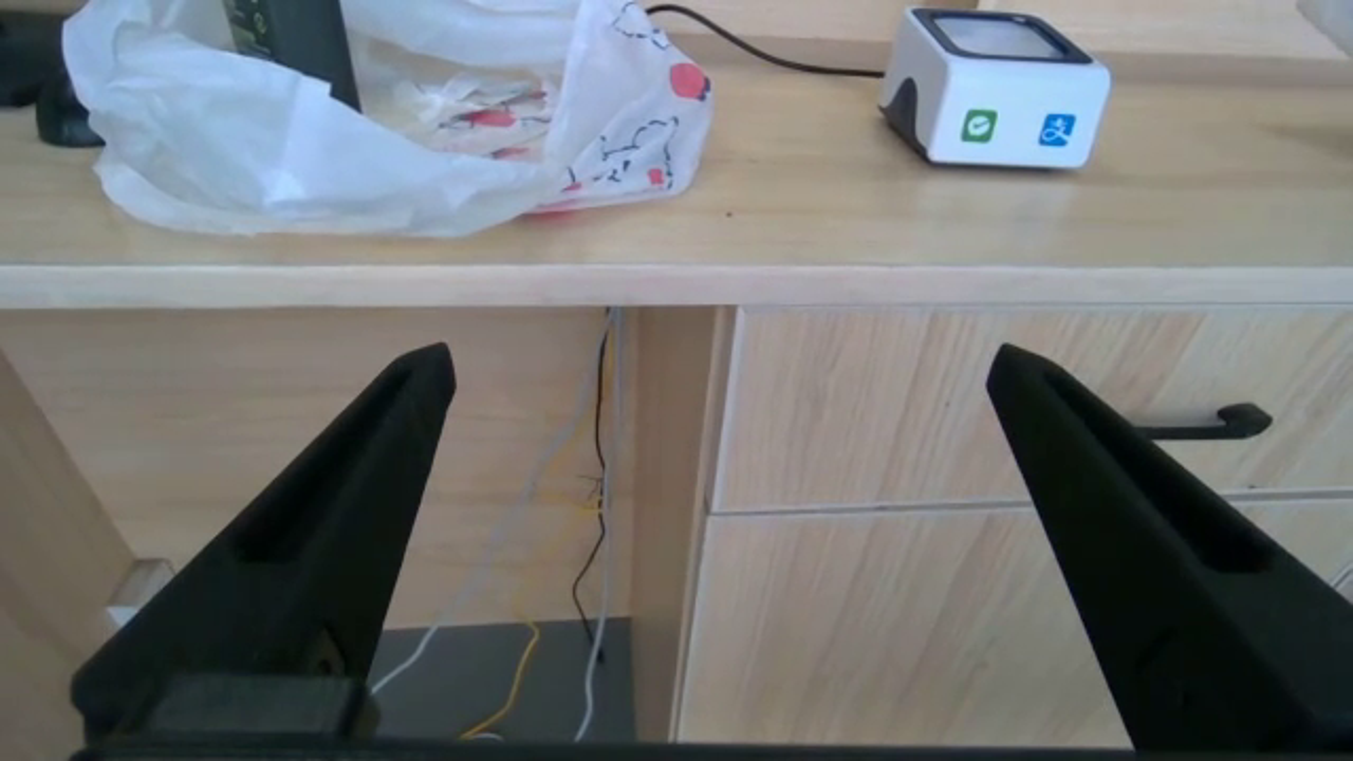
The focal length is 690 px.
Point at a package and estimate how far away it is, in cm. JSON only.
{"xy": [538, 102], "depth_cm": 38.0}
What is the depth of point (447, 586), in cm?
110.9
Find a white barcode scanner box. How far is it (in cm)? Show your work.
Pixel: (994, 96)
Endpoints: (885, 83), (1107, 95)
Size in pixels = √((1107 - 885)² + (95 - 83)²) = 222 px
Real size ≈ 12.4 cm
Distance from the camera = focal length × real size / size in pixels = 690 × 12.4 / 222 = 38.5 cm
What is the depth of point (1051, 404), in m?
0.112
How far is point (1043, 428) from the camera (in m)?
0.114
